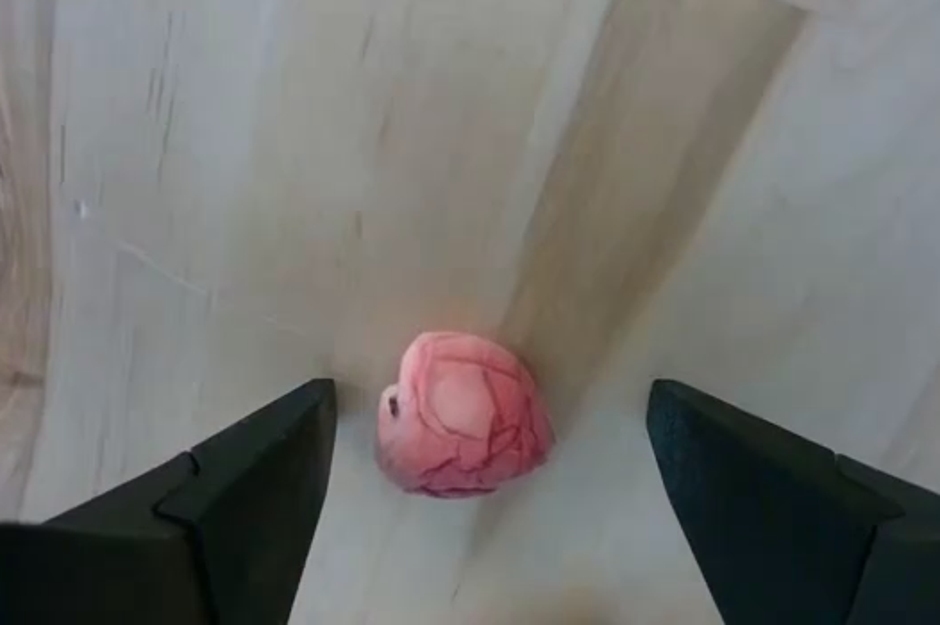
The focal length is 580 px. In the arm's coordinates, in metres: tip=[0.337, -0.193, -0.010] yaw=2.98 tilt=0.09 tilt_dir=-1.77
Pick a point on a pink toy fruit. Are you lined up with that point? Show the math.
Pink toy fruit: at (461, 416)
Spot straight below the gripper: (506, 410)
Gap right in the picture ~ -0.008 m
Gap up in the picture ~ 0.005 m
Picture right, in the arm's axes = (cos(yaw), sin(yaw)) = (cos(2.98), sin(2.98)) = (-0.987, 0.161)
Picture up, in the arm's axes = (-sin(yaw), cos(yaw)) = (-0.161, -0.987)
Move = gap right * picture right + gap up * picture up = -0.008 * (-0.987, 0.161) + 0.005 * (-0.161, -0.987) = (0.007, -0.006) m
Goal = tip + move = (0.337, -0.193) + (0.007, -0.006) = (0.344, -0.199) m
Distance to move = sqrt(0.007**2 + (-0.006)**2) = 0.009 m
Lined up (within 0.02 m)? 0.009 < 0.02, so yes
